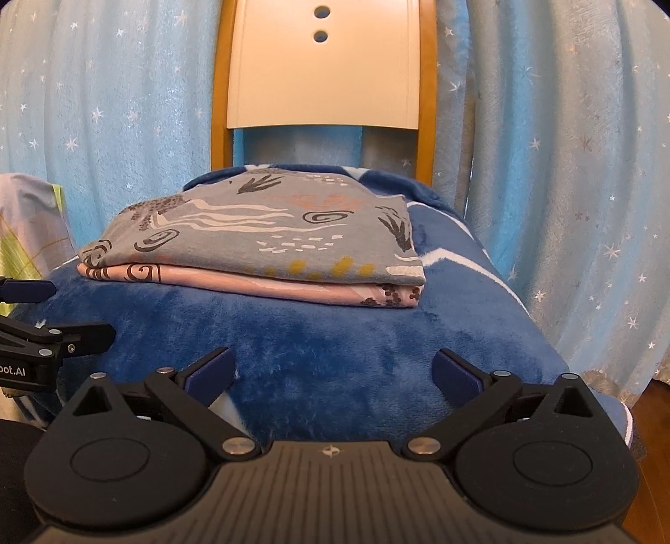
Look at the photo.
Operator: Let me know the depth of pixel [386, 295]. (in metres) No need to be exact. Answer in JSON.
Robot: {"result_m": 0.18}
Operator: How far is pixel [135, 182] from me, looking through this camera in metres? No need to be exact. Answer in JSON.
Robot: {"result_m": 0.50}
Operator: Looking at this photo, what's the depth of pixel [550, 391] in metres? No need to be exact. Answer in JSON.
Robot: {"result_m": 0.07}
